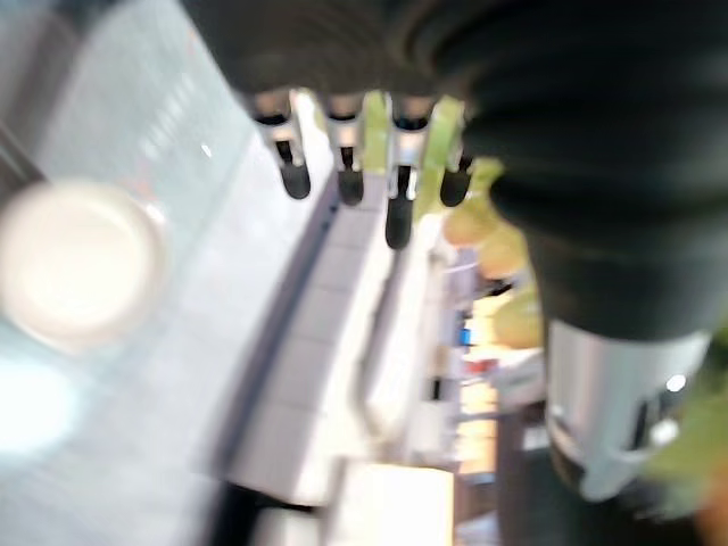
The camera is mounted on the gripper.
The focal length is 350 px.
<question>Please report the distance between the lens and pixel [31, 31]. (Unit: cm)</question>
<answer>Maybe 36.7 cm.</answer>
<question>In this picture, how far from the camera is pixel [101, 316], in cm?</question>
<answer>Roughly 45.3 cm.</answer>
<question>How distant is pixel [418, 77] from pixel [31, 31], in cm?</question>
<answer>Around 52.7 cm, point to point.</answer>
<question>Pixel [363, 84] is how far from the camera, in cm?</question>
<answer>Around 7.6 cm.</answer>
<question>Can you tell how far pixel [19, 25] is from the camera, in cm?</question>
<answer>Estimated at 35.6 cm.</answer>
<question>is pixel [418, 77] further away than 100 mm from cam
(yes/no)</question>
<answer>No</answer>
